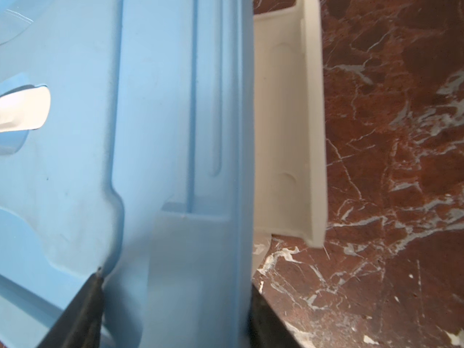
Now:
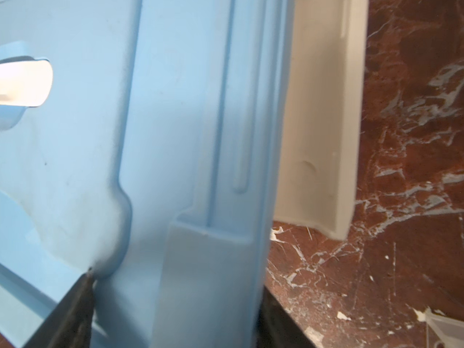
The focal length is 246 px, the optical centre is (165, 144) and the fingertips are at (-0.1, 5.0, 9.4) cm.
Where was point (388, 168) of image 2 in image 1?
[403, 181]
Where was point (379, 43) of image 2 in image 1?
[381, 54]
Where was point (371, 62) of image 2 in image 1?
[374, 74]
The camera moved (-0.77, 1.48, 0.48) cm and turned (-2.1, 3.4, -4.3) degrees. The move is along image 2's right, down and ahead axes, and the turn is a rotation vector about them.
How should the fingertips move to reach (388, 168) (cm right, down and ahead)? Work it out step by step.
Same point in image 1: (403, 181)
Lens distortion: small
Corrected for the turn = (403, 181) rotated by (2.1, -3.4, 4.3) degrees = (372, 186)
Shift in y = 186 - 168 = 18 px
Pixels from centre = 186 - 144 = 42 px
Depth = (focal length * move down - pixels from centre * move ahead) / shift = (246 * 1.48 - 42 * 0.48) / 18 = (364.08 - 20.16) / 18 = 343.92 / 18 = 19.1 cm
Right of the camera ≈ 17.4 cm
Down from the camera ≈ 1.7 cm
From the fingertips = (right, down, depth) - fingertips = (17.4, 1.7, 19.1) - (-0.1, 5.0, 9.4) = (17.5, -3.3, 9.7) cm
Between the fingers? no
